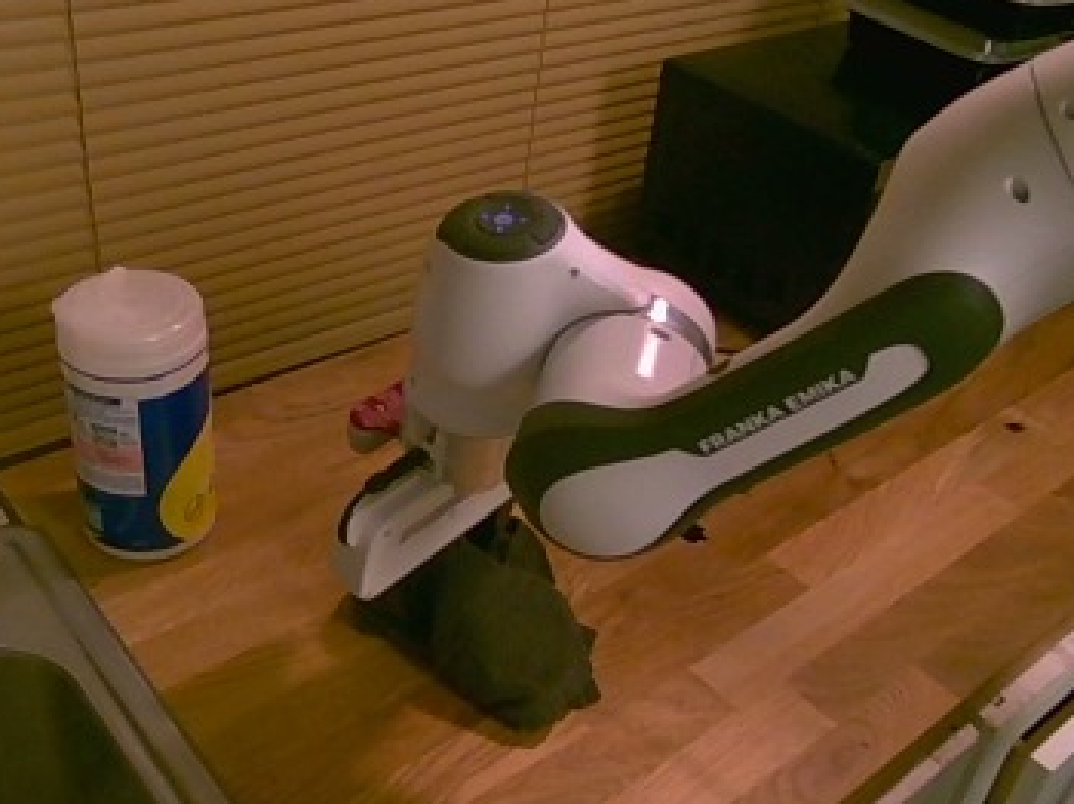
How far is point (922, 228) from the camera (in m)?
0.550
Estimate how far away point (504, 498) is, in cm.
84.5
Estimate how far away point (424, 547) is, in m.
0.798
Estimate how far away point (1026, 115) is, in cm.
53.7
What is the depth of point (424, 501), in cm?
76.0
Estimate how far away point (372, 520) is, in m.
0.746
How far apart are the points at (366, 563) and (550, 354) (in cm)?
17.7
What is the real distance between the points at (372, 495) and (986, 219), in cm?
37.5
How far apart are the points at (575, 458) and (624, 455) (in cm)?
2.5
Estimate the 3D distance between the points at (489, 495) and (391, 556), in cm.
8.9
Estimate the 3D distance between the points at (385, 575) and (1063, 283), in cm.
42.8
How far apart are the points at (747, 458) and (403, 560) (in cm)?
27.1
